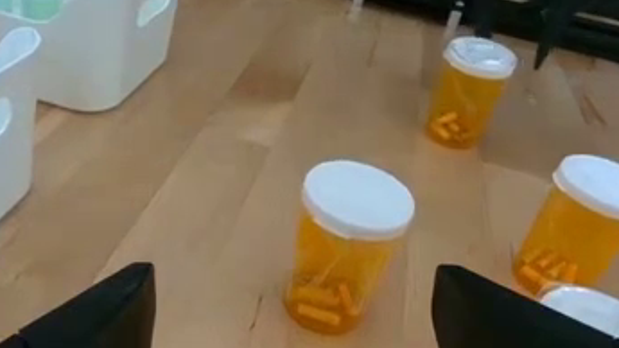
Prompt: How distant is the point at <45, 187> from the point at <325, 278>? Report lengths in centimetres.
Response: 16.3 centimetres

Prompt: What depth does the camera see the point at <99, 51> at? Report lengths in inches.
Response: 13.6 inches

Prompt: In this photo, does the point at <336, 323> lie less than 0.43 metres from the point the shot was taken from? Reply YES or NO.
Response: YES

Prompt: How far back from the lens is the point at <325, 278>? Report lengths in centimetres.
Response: 25.1 centimetres

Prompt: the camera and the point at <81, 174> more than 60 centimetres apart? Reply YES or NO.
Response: NO

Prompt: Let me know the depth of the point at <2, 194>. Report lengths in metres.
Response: 0.263 metres

